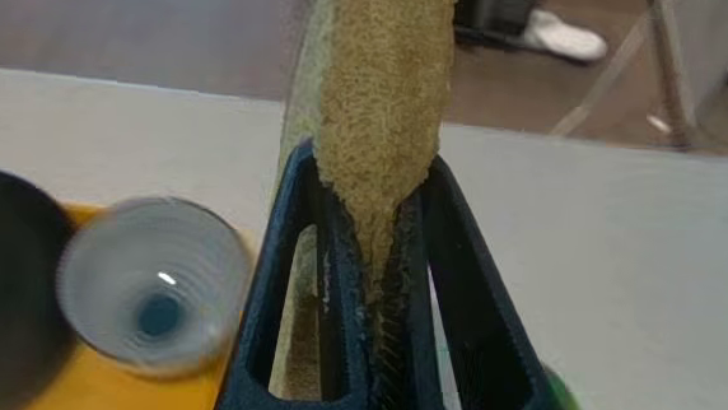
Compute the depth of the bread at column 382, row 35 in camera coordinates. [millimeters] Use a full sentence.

Looking through the camera, the bread at column 382, row 35 is about 115 millimetres away.

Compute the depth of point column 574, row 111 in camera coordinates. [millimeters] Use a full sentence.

Looking through the camera, point column 574, row 111 is about 1890 millimetres away.

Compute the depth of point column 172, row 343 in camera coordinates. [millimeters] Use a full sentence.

Looking through the camera, point column 172, row 343 is about 520 millimetres away.

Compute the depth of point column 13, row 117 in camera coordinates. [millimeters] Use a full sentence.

Looking through the camera, point column 13, row 117 is about 611 millimetres away.

